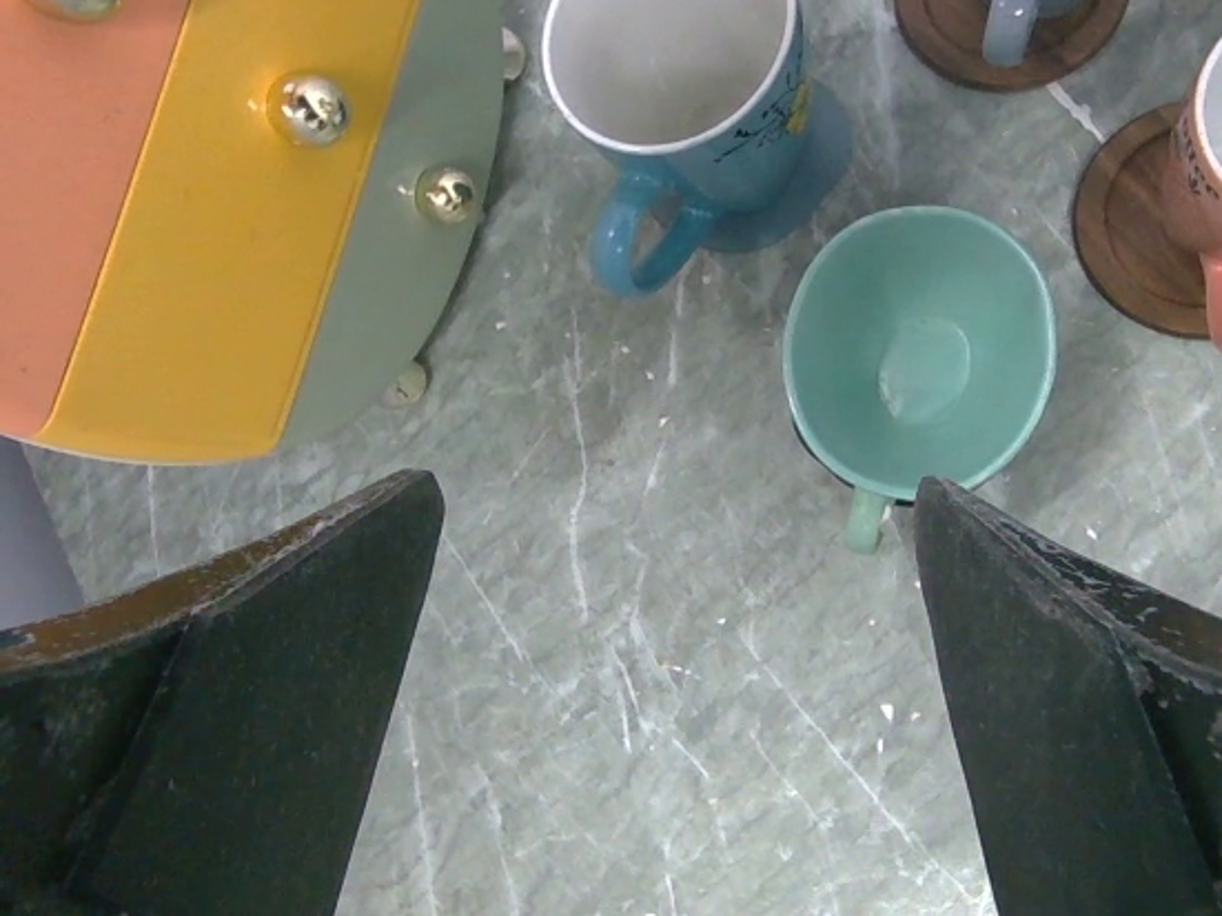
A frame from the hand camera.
(1) As the camera sees it, on which side, left or right, is the blue cup located at (673, 41) free to be touched without a sideways swipe also catching the teal cup located at (919, 336)? Return JSON.
Solution: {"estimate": "left"}
(2) Would a gripper moving from the blue cup located at (673, 41) to the teal cup located at (919, 336) need to go rightward in the frame? Return JSON.
Solution: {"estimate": "yes"}
(3) Turn this picture through a half turn: is the dark brown coaster located at (943, 14) then on the right or left of it? Return JSON.
Solution: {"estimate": "left"}
(4) To reach the dark brown coaster located at (943, 14) from the image centre, should the gripper move away from or towards the image's right edge? Return JSON.
Solution: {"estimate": "towards"}
